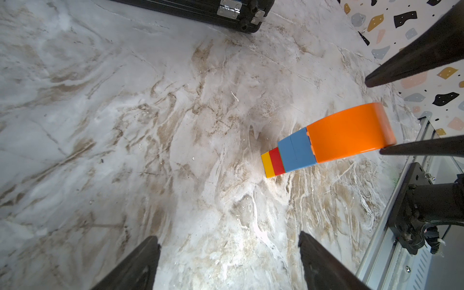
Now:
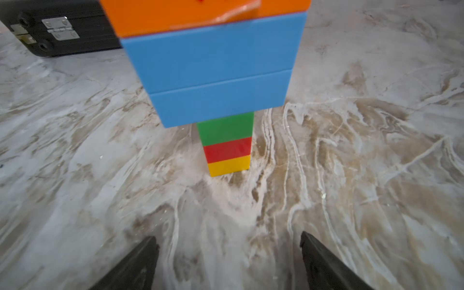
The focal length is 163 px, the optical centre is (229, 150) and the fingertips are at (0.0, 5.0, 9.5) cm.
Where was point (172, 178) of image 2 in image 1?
[246, 178]
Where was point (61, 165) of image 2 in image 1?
[163, 164]
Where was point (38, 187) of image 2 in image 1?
[153, 182]
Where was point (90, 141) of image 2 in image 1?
[177, 142]
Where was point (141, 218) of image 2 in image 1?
[236, 203]
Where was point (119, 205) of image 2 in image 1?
[220, 195]
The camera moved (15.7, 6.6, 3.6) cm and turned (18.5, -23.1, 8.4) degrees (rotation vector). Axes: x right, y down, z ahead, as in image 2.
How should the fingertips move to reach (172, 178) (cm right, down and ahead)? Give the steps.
Same point in image 1: (246, 178)
Lens distortion: small
Corrected for the turn = (246, 178) rotated by (-18.5, 23.1, -8.4) degrees = (337, 238)
Parallax in x = 337 - 172 = 165 px
Pixels from centre = 337 - 229 = 108 px
Depth = (focal length * move right - pixels from centre * move ahead) / parallax = (163 * 15.7 - 108 * 3.6) / 165 = (2559.1 - 388.8) / 165 = 2170.3 / 165 = 13.2 cm
Right of the camera ~ -4.6 cm
Down from the camera ~ 2.1 cm
Offset = (right, down, depth) - fingertips = (-4.6, 2.1, 13.2) - (0.0, 5.0, 9.5) = (-4.6, -2.9, 3.7) cm
Is that point where the fingertips would close? no
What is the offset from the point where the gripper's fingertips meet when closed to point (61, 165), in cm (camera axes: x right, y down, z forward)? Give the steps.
Same point in image 1: (163, 164)
Lens distortion: small
Corrected for the turn = (163, 164) rotated by (-18.5, 23.1, -8.4) degrees = (236, 223)
Parallax in x = 236 - 61 = 175 px
Pixels from centre = 236 - 229 = 7 px
Depth = (focal length * move right - pixels from centre * move ahead) / parallax = (163 * 15.7 - 7 * 3.6) / 175 = (2559.1 - 25.2) / 175 = 2533.9 / 175 = 14.5 cm
Right of the camera = (x - centre x) * depth / focal length = (61 - 229) * 14.5 / 163 = -14.9 cm
Down from the camera = (y - centre y) * depth / focal length = (165 - 150) * 14.5 / 163 = 1.3 cm
Offset = (right, down, depth) - fingertips = (-14.9, 1.3, 14.5) - (0.0, 5.0, 9.5) = (-14.9, -3.7, 5.0) cm
Is that point where the fingertips would close? no
